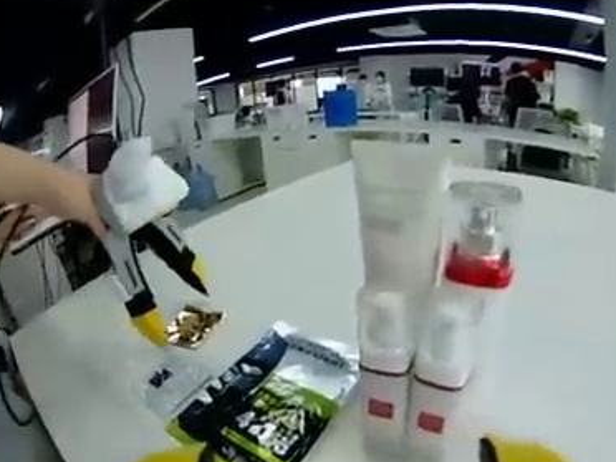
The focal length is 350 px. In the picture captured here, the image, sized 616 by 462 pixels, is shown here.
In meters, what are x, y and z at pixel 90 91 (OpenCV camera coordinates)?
(-0.491, -0.333, 0.627)

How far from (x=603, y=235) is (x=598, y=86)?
18.271 ft

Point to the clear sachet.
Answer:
(171, 381)

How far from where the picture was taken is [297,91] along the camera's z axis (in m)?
5.50

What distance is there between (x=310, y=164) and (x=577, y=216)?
7.935 ft

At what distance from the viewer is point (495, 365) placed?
0.817ft

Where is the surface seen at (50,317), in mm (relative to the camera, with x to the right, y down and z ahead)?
(-420, 113, 435)

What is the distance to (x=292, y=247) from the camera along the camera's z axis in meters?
0.54

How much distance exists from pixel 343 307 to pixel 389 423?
19.6cm

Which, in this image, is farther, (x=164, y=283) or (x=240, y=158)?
(x=240, y=158)

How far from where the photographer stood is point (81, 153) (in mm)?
687

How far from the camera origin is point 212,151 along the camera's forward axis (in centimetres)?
369.7

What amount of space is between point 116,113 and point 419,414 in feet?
2.22

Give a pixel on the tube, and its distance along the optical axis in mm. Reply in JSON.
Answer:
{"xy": [399, 221], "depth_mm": 184}

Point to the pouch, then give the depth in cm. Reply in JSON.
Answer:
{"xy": [269, 406], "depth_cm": 24.1}

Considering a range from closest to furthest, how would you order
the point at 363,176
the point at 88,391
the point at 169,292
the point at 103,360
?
the point at 363,176 → the point at 88,391 → the point at 103,360 → the point at 169,292

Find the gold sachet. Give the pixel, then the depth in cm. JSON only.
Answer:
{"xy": [194, 327], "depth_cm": 36.4}

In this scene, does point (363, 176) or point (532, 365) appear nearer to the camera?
point (363, 176)

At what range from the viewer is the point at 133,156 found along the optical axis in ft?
0.85

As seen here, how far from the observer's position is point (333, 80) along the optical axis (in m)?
5.54

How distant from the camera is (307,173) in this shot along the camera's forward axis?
2914mm

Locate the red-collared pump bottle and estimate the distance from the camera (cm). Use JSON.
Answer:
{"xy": [459, 318], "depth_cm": 14.3}
